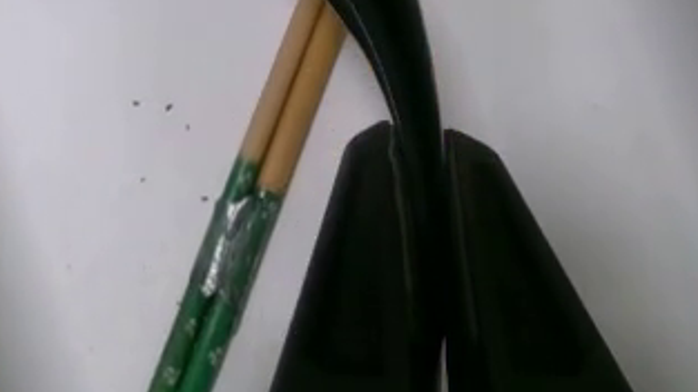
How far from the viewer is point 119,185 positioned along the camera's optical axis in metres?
0.185

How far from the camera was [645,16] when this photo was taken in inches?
7.44

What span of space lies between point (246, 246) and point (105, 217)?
3.7cm

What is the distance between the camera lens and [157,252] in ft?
0.607

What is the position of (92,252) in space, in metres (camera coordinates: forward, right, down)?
(0.185, -0.065, 0.014)

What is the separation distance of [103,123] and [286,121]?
4.7 centimetres

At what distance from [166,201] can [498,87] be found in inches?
3.55

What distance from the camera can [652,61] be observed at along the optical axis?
7.47 inches

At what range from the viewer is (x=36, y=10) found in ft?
0.616

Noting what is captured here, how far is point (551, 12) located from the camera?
7.49 inches

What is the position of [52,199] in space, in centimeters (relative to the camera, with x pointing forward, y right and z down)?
(18.6, -7.5, 0.1)

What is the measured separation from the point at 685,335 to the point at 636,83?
6.8 centimetres

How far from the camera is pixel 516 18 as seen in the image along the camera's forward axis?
190 mm

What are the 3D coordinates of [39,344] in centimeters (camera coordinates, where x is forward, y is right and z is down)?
(18.5, -7.7, 3.7)

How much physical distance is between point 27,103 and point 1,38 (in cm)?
1.8

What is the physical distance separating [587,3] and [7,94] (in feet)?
0.498

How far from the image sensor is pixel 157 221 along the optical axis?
0.606 feet

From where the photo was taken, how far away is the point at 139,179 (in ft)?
0.607
